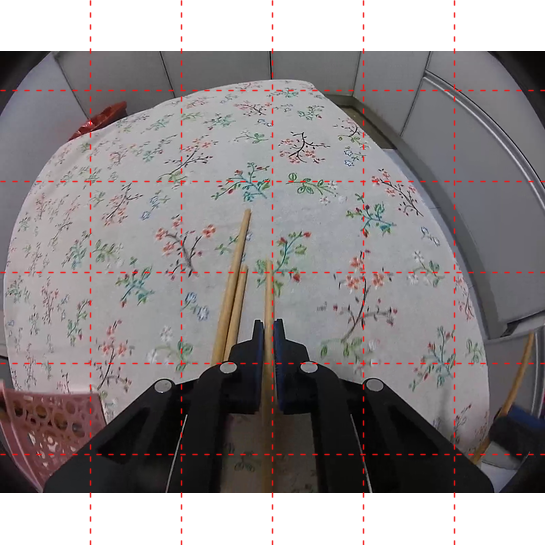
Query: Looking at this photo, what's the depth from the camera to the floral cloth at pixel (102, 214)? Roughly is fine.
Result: 17 cm
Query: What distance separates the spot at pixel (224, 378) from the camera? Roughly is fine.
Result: 7 cm
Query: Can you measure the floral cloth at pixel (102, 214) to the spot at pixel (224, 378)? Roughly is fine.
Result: 22 cm
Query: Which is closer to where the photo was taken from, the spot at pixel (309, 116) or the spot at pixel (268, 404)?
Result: the spot at pixel (268, 404)
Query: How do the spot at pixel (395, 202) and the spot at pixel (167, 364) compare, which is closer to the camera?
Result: the spot at pixel (167, 364)
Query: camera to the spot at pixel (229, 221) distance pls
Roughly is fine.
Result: 16 cm
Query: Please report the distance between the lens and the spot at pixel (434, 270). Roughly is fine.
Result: 13 cm
